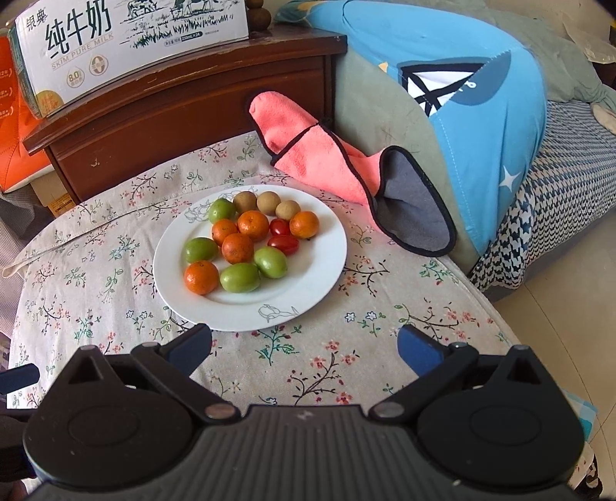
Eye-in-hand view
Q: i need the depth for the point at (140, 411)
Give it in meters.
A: 0.050 m
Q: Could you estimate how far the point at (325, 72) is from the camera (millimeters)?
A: 370 mm
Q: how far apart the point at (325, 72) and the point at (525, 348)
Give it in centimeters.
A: 43.7 cm
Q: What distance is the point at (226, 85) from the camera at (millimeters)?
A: 330 mm
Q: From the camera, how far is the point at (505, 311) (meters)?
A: 0.569 m
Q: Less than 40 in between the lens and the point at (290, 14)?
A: yes
